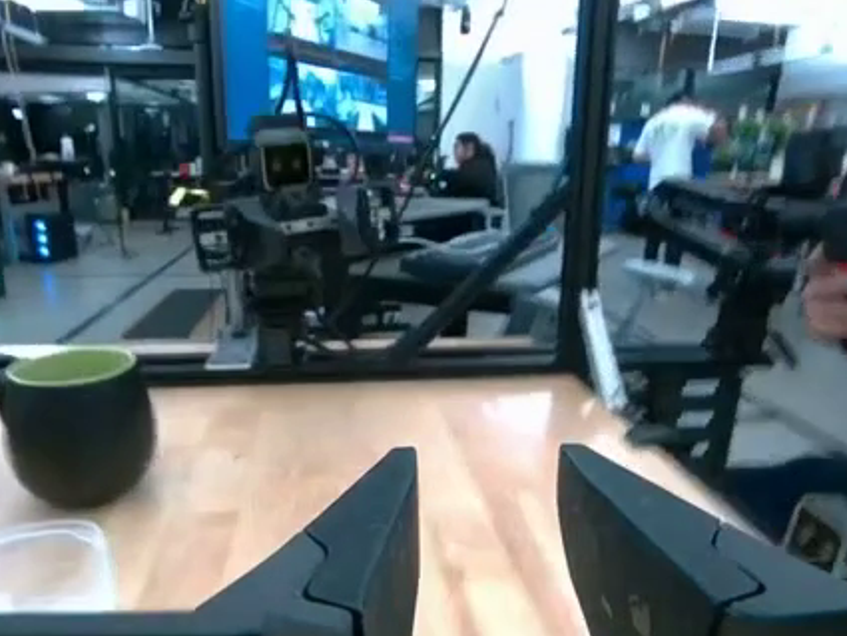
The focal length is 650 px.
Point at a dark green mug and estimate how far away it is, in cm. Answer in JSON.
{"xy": [76, 425], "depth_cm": 45.1}
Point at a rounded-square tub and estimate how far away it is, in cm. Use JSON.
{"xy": [2, 573], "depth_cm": 40.8}
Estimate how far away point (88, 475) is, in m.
0.466
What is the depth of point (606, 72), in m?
0.703
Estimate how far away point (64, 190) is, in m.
4.894
